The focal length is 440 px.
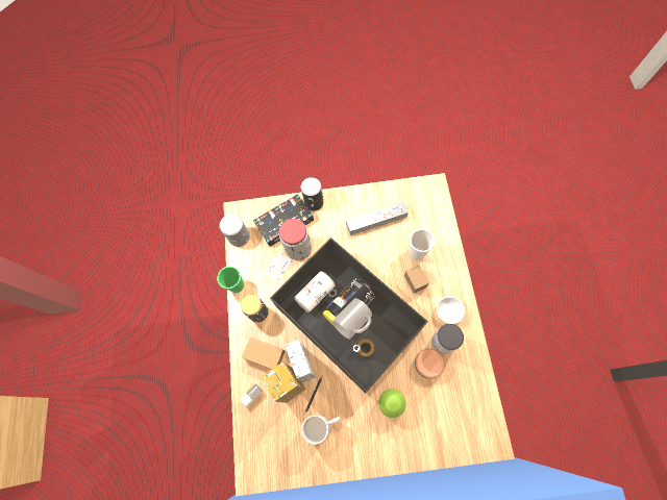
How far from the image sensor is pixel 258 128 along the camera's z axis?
258.3 centimetres

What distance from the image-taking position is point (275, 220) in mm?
1456

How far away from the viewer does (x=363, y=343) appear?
1332mm

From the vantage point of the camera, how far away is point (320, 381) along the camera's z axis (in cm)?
130.5

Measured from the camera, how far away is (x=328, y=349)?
133.9cm

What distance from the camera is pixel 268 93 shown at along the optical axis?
2669mm

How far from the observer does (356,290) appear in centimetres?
131.2

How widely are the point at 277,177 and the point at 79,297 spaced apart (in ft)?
3.96

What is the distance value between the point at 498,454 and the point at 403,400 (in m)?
0.30

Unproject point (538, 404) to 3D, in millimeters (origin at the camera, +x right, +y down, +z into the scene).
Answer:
(929, 702, 1992)

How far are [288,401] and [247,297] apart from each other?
328 mm

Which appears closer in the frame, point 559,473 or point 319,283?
point 559,473

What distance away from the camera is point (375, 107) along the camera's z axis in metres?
2.60

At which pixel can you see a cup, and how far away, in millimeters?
(421, 243), 1417 millimeters

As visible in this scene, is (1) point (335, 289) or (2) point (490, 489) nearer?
(2) point (490, 489)

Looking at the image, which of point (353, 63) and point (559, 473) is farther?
point (353, 63)

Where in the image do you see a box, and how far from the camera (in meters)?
(416, 279), 1.352 meters

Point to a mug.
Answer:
(352, 319)

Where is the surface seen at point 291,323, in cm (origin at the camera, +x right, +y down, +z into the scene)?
(-13.2, 23.0, 137.5)

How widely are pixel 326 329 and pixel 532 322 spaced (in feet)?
4.08
